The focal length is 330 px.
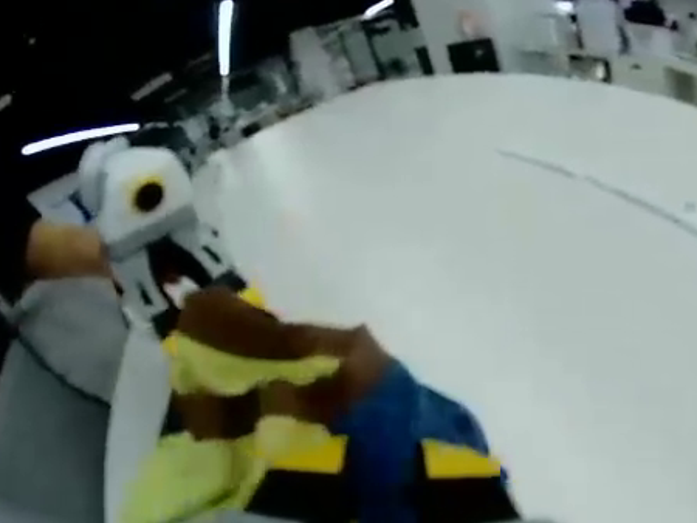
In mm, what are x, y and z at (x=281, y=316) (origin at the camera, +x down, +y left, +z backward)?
(47, 59, -276)

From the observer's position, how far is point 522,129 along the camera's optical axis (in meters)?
0.442

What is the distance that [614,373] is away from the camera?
12.6 cm

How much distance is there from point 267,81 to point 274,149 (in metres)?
5.201

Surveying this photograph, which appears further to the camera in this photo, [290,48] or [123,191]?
[290,48]

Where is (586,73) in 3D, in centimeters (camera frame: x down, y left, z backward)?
(-184.3, -212.6, -205.6)

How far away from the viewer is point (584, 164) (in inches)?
11.86

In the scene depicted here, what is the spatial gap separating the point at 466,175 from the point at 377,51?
6203 mm

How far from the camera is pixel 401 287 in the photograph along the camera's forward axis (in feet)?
0.820

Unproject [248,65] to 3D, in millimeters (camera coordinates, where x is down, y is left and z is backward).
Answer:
(-3531, 1837, -4898)

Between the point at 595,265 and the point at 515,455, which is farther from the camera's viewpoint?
the point at 595,265

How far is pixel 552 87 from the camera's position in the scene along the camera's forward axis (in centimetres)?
65.7

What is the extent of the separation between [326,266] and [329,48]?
619.0cm

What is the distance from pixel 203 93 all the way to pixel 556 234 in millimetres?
6269

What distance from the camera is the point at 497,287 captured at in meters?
0.213

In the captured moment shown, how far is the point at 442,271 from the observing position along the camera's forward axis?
24.8 centimetres

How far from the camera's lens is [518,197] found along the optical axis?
29.4 cm

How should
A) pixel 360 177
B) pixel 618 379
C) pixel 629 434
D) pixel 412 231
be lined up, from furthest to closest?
pixel 360 177 → pixel 412 231 → pixel 618 379 → pixel 629 434

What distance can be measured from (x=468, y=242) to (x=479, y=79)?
1000mm

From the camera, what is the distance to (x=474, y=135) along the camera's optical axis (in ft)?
1.573

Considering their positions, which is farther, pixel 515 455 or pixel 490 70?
pixel 490 70

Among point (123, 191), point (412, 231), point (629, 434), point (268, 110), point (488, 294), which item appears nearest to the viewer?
point (629, 434)

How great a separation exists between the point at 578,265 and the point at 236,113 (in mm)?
6121
